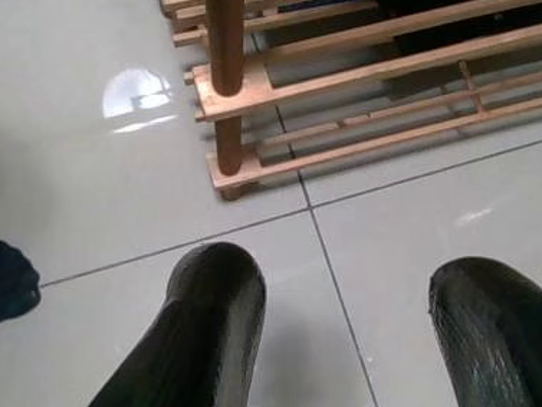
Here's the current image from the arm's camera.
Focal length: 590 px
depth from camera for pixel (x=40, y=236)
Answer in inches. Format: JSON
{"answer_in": 27.1}
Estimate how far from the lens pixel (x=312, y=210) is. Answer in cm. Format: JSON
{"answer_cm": 69.0}
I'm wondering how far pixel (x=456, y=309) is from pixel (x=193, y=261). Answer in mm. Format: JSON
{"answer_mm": 43}
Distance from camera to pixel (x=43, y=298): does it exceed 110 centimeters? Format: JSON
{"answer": false}
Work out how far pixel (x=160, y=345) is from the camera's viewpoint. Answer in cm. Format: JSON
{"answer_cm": 7.1}
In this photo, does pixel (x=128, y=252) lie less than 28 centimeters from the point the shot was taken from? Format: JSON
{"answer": false}
